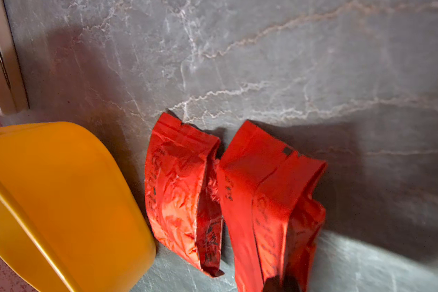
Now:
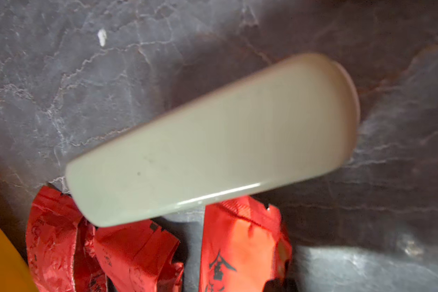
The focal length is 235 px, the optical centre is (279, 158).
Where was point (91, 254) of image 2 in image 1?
[212, 196]
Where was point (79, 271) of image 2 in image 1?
[201, 213]
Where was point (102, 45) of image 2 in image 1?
out of view
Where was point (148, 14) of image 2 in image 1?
out of view
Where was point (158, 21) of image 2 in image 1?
out of view
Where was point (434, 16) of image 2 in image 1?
out of view
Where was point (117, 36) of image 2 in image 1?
out of view
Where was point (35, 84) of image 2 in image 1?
out of view
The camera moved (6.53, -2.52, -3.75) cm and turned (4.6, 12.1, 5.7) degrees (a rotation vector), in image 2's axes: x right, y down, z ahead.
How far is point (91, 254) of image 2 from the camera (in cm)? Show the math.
Same point in image 1: (212, 196)
Lens distortion: small, but non-square pixels can throw off triangulation
Depth ≈ 16.0 cm
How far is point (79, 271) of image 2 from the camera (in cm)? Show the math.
Same point in image 1: (201, 213)
Lens distortion: small, but non-square pixels can throw off triangulation
Depth ≈ 15.4 cm
